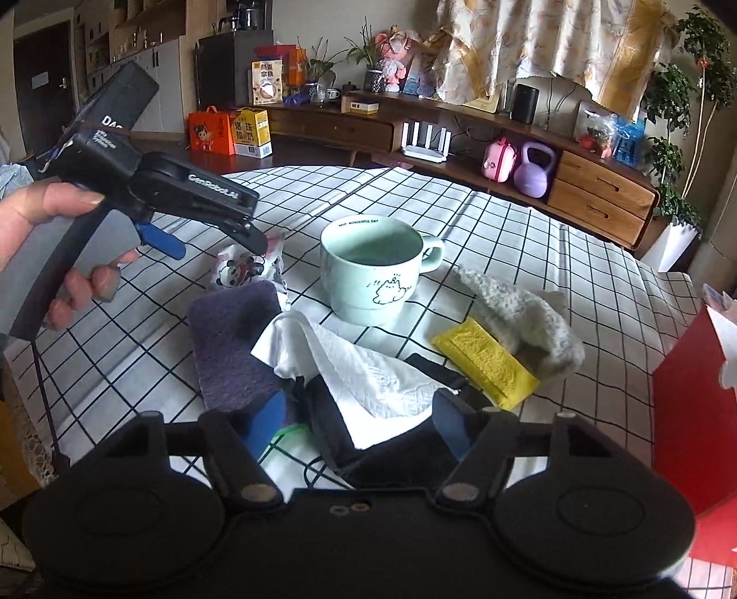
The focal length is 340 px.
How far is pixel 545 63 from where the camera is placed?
1119 mm

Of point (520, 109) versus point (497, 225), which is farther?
point (520, 109)

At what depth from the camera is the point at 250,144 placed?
1929 mm

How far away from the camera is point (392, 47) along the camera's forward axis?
147.3 cm

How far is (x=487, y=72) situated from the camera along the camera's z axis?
4.283 feet

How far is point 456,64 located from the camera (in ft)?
4.453

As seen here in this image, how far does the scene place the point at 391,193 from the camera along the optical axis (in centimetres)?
52.3

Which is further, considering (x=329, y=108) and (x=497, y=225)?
(x=329, y=108)

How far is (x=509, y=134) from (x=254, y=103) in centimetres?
157.0

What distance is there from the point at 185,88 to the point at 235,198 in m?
2.883

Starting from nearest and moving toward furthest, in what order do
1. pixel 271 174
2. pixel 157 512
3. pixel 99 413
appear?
pixel 157 512
pixel 99 413
pixel 271 174

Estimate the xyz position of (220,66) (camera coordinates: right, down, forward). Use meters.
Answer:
(-0.970, -1.702, 1.753)

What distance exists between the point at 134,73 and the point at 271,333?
0.621 feet

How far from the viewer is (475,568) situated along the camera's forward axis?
0.039 m

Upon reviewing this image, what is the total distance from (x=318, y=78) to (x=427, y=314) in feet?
7.243

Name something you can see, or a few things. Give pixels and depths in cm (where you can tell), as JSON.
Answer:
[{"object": "red box", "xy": [691, 406]}, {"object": "yellow sponge cloth", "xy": [488, 364], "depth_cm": 25.8}, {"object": "white tissue", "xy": [359, 364]}, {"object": "black cloth", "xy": [392, 456]}]

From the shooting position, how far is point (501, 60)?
123.5 cm

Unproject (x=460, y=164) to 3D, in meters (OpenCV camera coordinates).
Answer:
(0.521, -0.786, 1.638)
